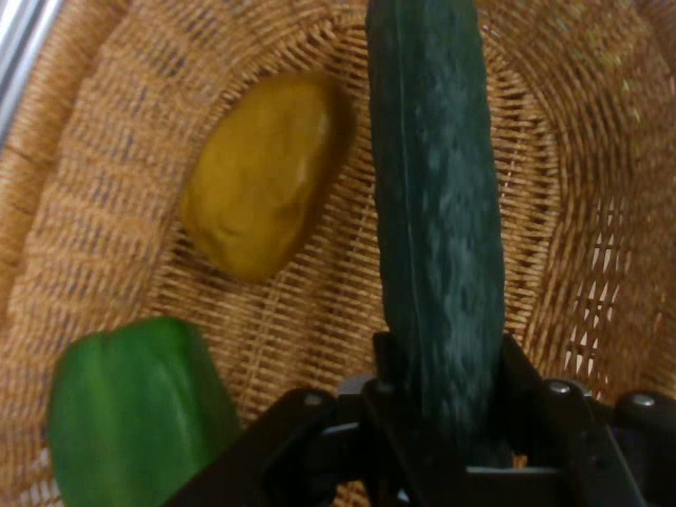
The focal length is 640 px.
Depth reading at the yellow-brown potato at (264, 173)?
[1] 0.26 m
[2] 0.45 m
1
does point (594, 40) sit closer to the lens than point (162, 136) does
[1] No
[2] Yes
2
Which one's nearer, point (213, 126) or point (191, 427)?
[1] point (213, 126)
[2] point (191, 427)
2
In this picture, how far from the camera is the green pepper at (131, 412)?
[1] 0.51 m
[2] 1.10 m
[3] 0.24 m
3
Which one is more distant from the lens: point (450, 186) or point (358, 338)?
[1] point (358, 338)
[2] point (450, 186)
1
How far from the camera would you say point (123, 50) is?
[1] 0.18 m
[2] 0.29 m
2
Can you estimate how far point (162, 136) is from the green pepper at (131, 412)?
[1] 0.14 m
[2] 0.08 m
1
